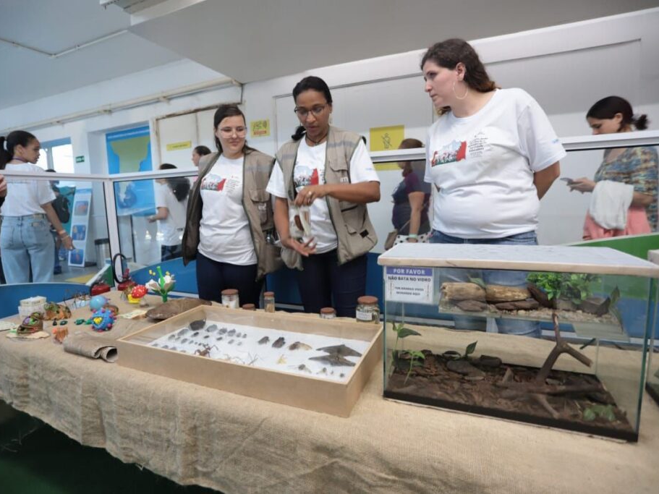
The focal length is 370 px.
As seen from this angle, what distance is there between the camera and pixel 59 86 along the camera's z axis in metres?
6.35

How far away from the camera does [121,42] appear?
461 centimetres

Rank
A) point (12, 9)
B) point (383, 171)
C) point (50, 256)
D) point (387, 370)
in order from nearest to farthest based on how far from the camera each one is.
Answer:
point (387, 370)
point (383, 171)
point (50, 256)
point (12, 9)

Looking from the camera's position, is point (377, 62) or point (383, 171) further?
point (377, 62)

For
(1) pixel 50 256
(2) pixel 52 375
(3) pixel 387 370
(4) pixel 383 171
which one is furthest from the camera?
(1) pixel 50 256

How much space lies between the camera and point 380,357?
1177 mm

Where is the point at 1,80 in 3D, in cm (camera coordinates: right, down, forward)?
(-543, -276, 588)

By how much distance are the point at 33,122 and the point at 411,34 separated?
778cm

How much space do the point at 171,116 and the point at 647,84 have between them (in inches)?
214

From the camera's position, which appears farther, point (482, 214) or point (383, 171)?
point (383, 171)

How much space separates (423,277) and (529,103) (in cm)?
75

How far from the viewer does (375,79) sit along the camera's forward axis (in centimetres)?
383

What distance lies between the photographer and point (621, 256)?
0.91m

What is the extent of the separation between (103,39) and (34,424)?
4538 mm

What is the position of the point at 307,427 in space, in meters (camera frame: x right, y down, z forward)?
(-0.05, 0.42, 0.84)

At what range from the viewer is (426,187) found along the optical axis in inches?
83.1

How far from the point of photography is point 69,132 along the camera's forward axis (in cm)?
679

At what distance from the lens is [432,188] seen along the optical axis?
6.61ft

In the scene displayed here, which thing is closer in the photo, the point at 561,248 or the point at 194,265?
the point at 561,248

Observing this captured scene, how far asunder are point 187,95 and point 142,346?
16.4ft

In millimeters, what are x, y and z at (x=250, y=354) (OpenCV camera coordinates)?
(-255, 345, 1174)

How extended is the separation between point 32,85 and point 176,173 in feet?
19.7

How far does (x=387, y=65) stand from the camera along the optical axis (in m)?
3.77
